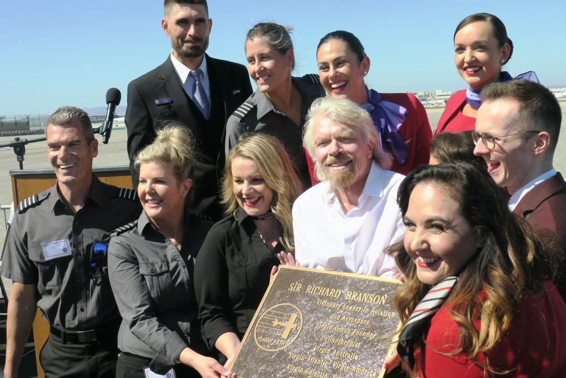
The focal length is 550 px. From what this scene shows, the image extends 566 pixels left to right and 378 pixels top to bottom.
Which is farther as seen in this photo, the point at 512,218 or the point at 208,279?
the point at 208,279

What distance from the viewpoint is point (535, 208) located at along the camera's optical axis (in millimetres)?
2527

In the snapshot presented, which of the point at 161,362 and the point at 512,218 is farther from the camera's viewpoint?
the point at 161,362

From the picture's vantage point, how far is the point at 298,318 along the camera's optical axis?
110 inches

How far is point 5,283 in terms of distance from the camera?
8.78 metres

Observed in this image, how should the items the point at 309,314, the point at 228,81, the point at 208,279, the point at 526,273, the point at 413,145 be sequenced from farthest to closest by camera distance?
1. the point at 228,81
2. the point at 413,145
3. the point at 208,279
4. the point at 309,314
5. the point at 526,273

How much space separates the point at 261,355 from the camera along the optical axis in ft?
9.12

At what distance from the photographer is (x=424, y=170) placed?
2225 mm

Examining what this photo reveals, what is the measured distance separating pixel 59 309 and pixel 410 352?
2.81 metres

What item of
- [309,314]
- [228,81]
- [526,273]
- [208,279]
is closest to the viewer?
[526,273]

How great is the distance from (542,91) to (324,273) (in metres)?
1.43

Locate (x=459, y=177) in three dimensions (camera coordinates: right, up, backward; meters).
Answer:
(0.68, 0.04, -2.11)

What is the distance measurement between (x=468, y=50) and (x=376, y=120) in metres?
0.85

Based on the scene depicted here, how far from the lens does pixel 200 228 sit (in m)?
3.92

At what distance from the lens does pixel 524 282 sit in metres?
2.01

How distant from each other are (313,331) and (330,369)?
8.5 inches

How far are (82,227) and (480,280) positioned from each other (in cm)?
305

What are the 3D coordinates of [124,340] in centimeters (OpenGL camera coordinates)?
(-104, -99, -362)

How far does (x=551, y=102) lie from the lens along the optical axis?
2725 millimetres

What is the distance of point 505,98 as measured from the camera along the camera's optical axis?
2.74 m

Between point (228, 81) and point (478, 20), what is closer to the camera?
point (478, 20)

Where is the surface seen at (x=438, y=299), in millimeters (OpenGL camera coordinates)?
(585, -417, -2080)

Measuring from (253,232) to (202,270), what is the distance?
1.33ft
